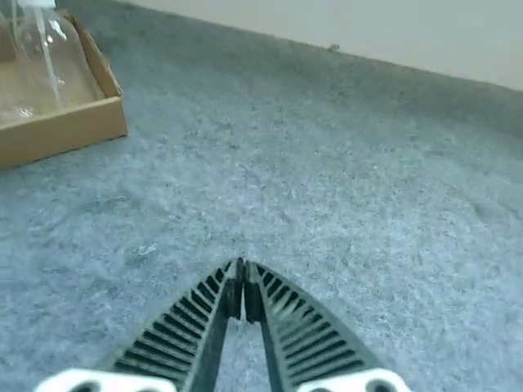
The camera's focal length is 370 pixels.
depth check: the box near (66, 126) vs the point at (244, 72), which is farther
The point at (244, 72)
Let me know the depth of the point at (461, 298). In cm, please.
Approximately 26.9cm
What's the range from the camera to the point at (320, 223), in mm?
Approximately 296mm
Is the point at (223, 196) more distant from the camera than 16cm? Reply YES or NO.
YES
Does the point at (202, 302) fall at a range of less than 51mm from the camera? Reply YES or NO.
NO
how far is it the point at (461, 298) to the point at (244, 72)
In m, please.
Approximately 0.306m
